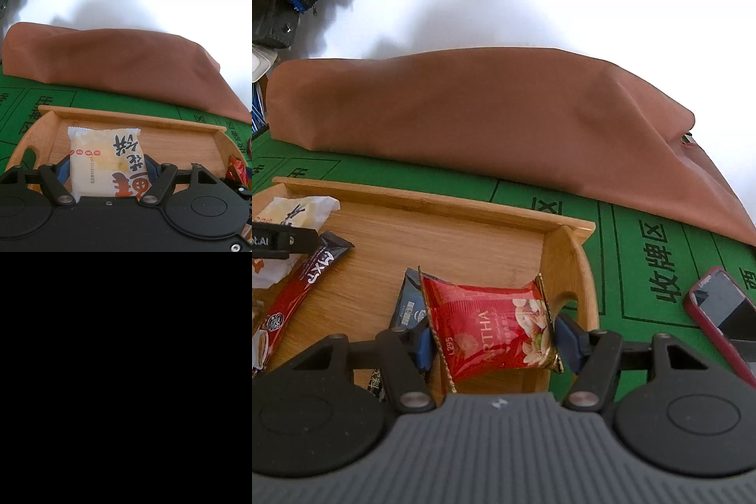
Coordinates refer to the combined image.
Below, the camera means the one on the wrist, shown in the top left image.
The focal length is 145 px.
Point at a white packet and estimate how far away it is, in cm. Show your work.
Pixel: (107, 155)
Edges: (70, 164), (144, 159)
Apparent span = √((144 − 70)² + (164 − 159)²) = 74 px
True span ≈ 7.0 cm
Depth = focal length × true span ÷ apparent span = 145 × 7.0 ÷ 74 = 13.7 cm
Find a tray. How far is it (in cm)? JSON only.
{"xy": [128, 118], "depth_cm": 22.8}
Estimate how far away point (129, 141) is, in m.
0.151
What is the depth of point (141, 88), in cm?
30.2
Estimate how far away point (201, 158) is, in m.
0.201
